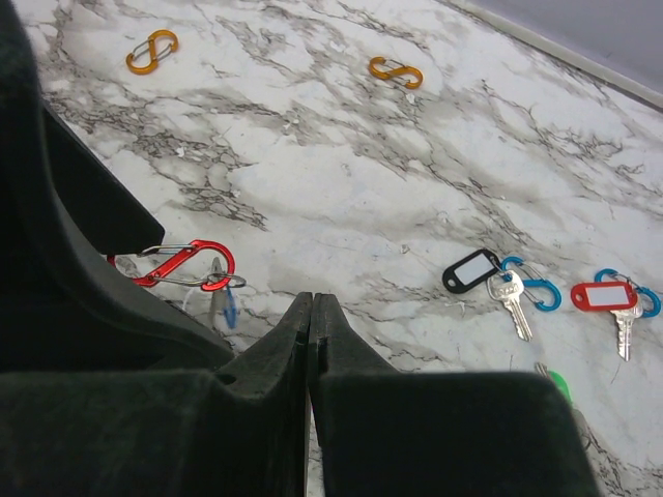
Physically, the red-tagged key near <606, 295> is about 0.05 m in length.
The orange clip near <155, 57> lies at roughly 0.34 m from the camera.
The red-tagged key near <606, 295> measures 0.02 m across.
